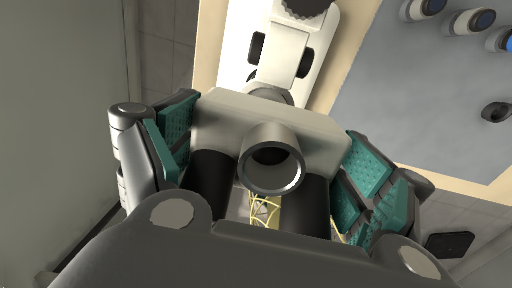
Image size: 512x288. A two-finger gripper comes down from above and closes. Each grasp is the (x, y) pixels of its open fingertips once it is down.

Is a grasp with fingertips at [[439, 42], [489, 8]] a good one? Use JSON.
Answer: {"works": true}

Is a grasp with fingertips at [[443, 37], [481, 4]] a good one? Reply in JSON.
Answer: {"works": true}

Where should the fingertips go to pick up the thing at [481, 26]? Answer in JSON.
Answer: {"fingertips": [[454, 43], [469, 0]]}

